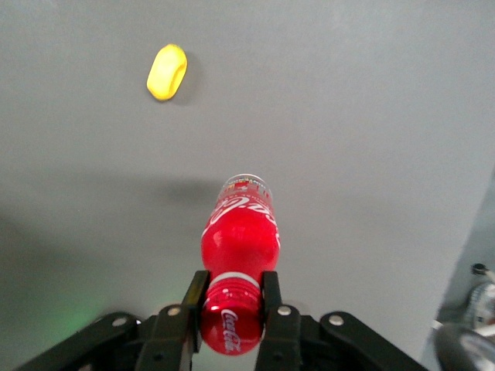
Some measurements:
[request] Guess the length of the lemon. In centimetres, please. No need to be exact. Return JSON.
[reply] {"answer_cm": 8}
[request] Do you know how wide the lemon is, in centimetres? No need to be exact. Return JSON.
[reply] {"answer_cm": 5}
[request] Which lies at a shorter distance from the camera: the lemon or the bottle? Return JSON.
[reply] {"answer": "bottle"}
